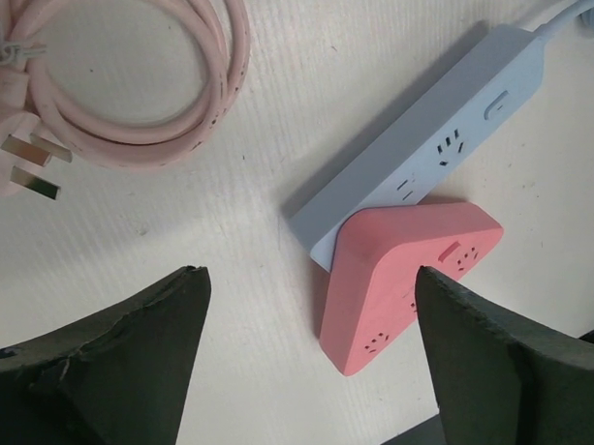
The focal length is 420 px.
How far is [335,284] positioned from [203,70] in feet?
0.445

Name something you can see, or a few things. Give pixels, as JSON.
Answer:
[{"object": "coiled pink cord", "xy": [140, 86]}]

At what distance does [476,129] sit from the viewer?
9.28 inches

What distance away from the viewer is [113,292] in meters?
0.239

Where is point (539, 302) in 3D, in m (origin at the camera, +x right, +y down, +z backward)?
(0.226, 0.075, -0.381)

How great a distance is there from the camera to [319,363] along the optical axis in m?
0.318

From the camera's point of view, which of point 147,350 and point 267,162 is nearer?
point 147,350

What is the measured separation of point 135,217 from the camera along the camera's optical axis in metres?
0.224

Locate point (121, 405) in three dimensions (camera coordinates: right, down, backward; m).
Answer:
(-0.035, 0.037, -0.086)

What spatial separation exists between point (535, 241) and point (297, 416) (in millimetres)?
242

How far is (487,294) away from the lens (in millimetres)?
349

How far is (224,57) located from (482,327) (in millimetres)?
169

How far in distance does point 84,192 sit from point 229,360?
14.5 centimetres

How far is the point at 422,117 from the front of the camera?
0.230m

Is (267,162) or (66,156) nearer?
(66,156)

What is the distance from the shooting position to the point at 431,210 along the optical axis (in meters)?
0.252

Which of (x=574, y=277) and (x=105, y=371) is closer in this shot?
(x=105, y=371)

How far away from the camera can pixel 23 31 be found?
0.170m
